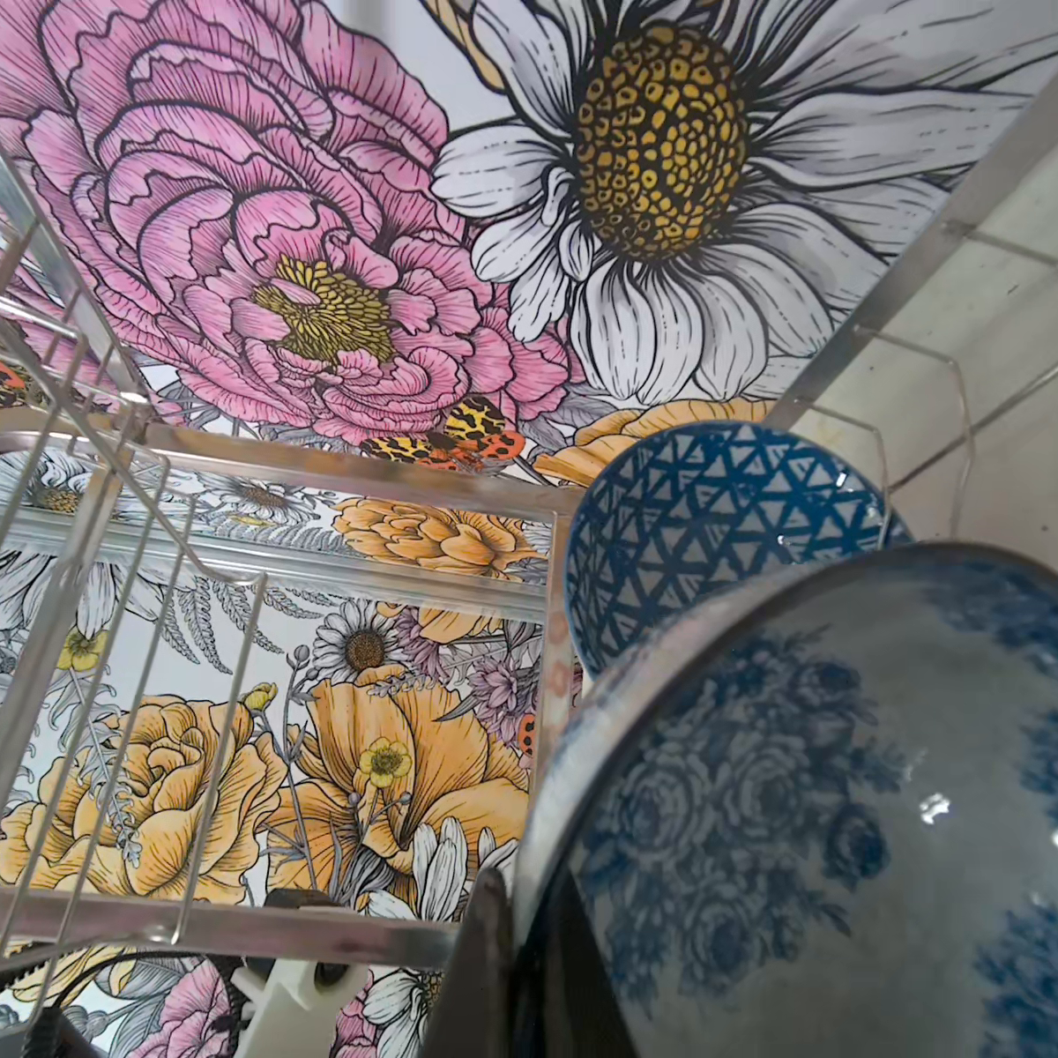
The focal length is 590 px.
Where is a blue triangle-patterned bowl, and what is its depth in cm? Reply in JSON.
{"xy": [711, 523], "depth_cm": 23.2}
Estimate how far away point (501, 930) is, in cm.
7.7
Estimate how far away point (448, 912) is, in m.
0.744
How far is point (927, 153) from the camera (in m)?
0.253
